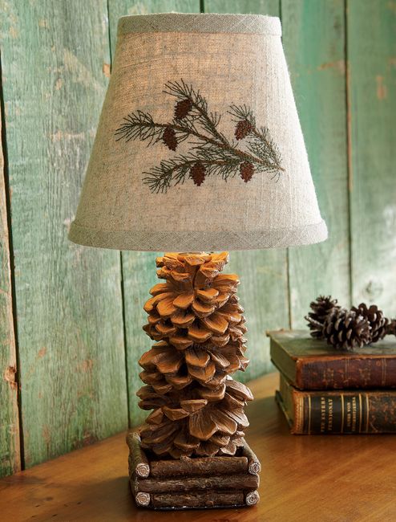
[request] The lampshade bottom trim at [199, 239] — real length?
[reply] approx. 19.7 cm
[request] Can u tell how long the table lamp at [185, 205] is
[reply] approx. 38.5 cm
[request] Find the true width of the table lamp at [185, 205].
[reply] approx. 19.9 cm
